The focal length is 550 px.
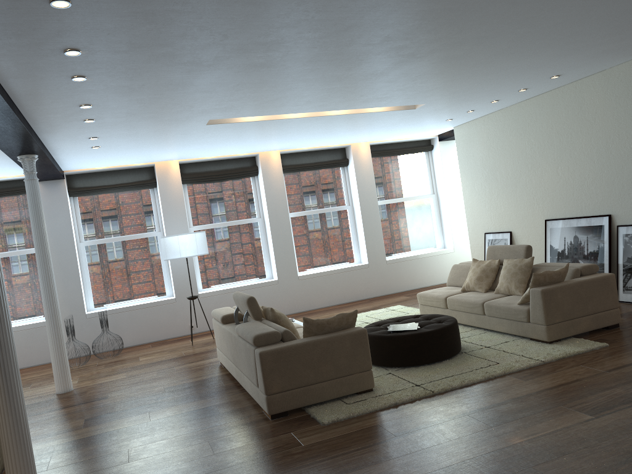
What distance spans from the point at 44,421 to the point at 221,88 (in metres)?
3.78

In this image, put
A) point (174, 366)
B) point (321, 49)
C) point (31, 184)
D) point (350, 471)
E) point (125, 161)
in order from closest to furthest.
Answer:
point (350, 471)
point (321, 49)
point (31, 184)
point (174, 366)
point (125, 161)

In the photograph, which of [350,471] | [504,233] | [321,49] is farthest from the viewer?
[504,233]

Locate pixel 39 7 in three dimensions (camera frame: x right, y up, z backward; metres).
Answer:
(-1.55, 1.29, -3.06)

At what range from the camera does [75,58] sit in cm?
392

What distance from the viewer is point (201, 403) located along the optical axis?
534cm

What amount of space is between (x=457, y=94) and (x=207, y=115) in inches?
129

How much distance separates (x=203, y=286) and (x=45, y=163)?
3565 millimetres

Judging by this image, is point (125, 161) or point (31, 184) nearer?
point (31, 184)

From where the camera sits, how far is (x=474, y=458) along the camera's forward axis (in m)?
3.37

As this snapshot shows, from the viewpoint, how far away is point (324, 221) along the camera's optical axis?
35.1 ft

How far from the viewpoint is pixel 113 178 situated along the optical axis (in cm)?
938

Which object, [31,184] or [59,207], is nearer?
[31,184]

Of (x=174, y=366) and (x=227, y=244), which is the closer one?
(x=174, y=366)

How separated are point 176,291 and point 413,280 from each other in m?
4.61

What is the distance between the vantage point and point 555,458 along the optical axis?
3.22m

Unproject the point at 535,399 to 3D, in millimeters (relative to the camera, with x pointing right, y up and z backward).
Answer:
(1677, -1243, -4184)

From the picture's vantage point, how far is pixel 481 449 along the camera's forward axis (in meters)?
3.48

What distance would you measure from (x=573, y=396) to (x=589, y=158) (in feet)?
14.4

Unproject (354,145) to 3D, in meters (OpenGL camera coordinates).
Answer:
(0.75, 1.76, -10.61)

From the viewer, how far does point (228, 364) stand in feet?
20.2

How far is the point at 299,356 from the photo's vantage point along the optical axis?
15.3 ft

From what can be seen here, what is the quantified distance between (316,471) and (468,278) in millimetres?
4451
